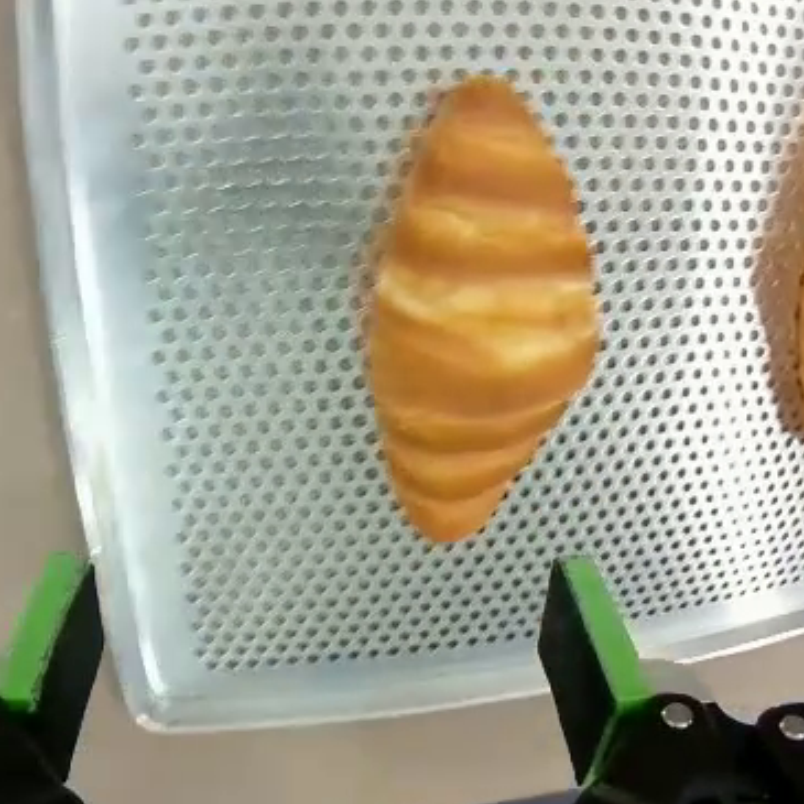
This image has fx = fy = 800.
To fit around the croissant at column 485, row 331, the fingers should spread 6.4 cm.
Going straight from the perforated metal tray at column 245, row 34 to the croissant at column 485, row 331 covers 11.2 cm.
